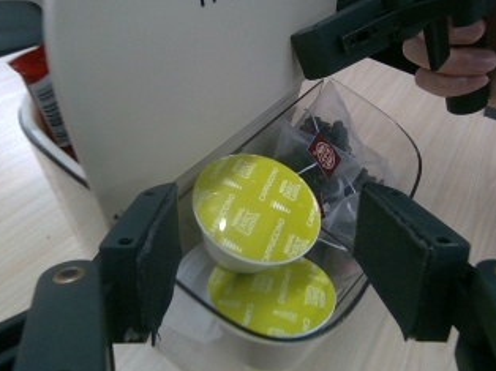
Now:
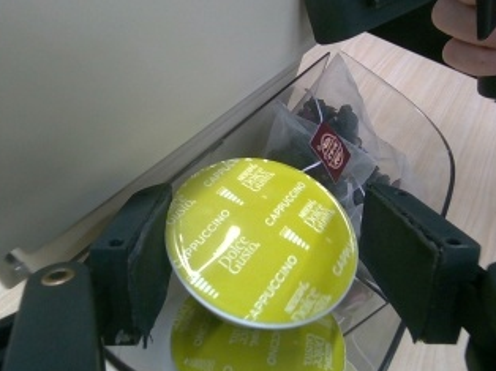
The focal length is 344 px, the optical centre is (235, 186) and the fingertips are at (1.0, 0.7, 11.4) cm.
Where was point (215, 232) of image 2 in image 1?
[229, 210]
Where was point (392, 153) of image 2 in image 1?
[376, 158]
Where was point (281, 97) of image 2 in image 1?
[285, 115]
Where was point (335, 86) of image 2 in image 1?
[328, 105]
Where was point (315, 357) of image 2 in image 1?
[312, 299]
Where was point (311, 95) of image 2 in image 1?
[310, 113]
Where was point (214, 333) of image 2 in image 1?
[239, 285]
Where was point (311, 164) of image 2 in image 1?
[308, 166]
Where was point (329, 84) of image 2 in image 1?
[323, 104]
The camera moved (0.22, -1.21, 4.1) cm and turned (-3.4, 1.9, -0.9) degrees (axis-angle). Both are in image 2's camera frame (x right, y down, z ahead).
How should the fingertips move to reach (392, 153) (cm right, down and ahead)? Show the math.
Same point in image 1: (376, 158)
Lens distortion: small
Corrected for the turn = (376, 158) rotated by (3.4, -1.9, 0.9) degrees = (364, 140)
Shift in x = 364 - 392 = -28 px
Pixels from centre = 364 - 235 = 129 px
Depth = (focal length * move right - pixels from centre * move ahead) / shift = (344 * 0.22 - 129 * 4.1) / (-28) = (75.68 - 528.9) / (-28) = -453.22 / (-28) = 16.2 cm
Right of the camera = (x - centre x) * depth / focal length = (392 - 235) * 16.2 / 344 = 7.4 cm
Down from the camera = (y - centre y) * depth / focal length = (153 - 186) * 16.2 / 344 = -1.6 cm
Offset = (right, down, depth) - fingertips = (7.4, -1.6, 16.2) - (1.0, 0.7, 11.4) = (6.4, -2.3, 4.8) cm
Between the fingers? no
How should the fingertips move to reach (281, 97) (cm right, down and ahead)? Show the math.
Same point in image 1: (285, 115)
Lens distortion: small
Corrected for the turn = (285, 115) rotated by (3.4, -1.9, 0.9) degrees = (275, 95)
Shift in x = 275 - 281 = -6 px, too small to triangulate
Depth by eye ~ 15.6 cm
Right of the camera = (x - centre x) * depth / focal length = (281 - 235) * 15.6 / 344 = 2.1 cm
Down from the camera = (y - centre y) * depth / focal length = (97 - 186) * 15.6 / 344 = -4.0 cm
Offset = (right, down, depth) - fingertips = (2.1, -4.0, 15.6) - (1.0, 0.7, 11.4) = (1.1, -4.7, 4.2) cm
Between the fingers? no
